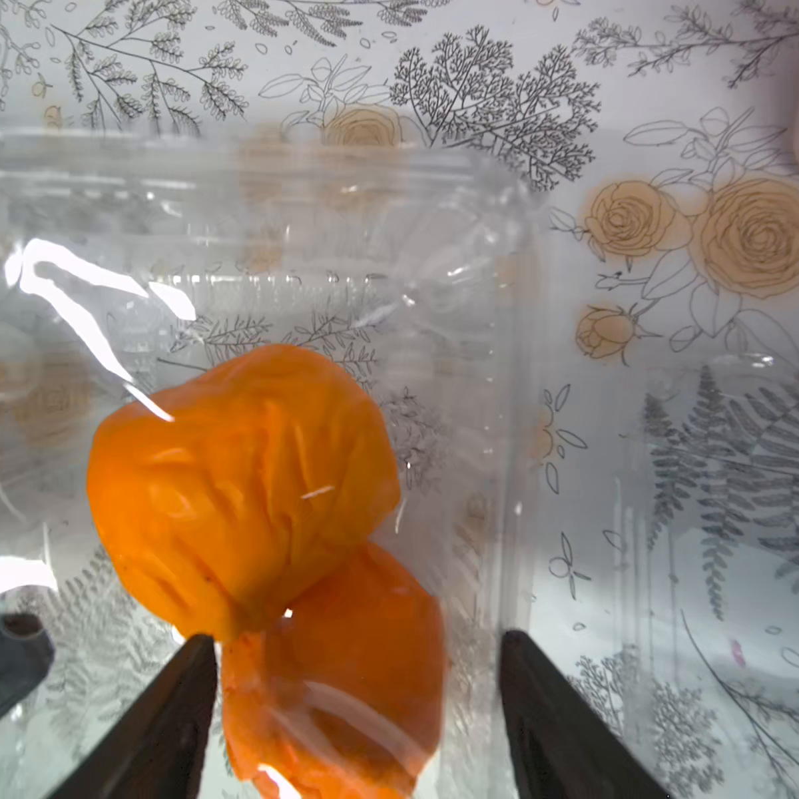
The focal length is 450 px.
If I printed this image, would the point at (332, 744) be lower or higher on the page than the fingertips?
lower
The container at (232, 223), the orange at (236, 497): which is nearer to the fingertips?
orange
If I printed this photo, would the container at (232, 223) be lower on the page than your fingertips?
no
